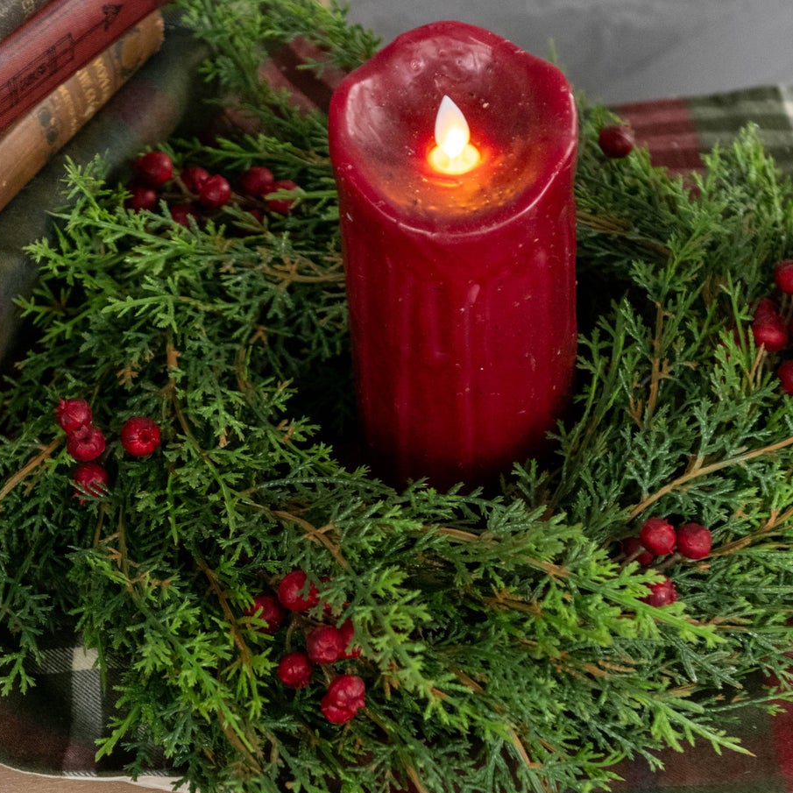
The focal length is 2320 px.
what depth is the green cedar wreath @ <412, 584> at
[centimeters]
71.2 centimeters

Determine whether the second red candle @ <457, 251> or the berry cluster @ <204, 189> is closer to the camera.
The second red candle

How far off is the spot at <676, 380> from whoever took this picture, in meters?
0.741 meters

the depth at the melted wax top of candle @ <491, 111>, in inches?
27.2 inches

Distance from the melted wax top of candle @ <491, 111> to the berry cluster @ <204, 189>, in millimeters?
160 millimeters

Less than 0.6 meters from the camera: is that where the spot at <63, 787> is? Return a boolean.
False

